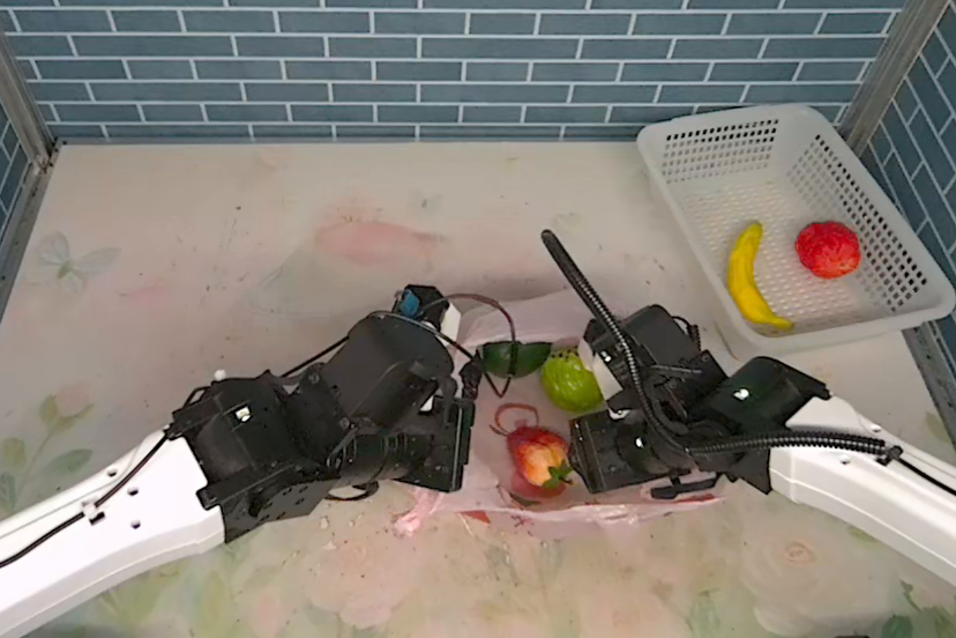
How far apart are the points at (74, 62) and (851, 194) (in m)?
1.046
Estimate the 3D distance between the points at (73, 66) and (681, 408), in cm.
93.3
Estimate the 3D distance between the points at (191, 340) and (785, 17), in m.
0.870
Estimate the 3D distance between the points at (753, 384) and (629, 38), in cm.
65.3
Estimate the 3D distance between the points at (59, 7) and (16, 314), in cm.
39.7
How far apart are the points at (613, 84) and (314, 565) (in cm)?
75.0
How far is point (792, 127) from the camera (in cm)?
116.1
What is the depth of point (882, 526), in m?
0.517
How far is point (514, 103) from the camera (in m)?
1.235
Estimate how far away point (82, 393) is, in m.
0.983
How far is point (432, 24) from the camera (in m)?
1.120
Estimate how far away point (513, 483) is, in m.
0.913
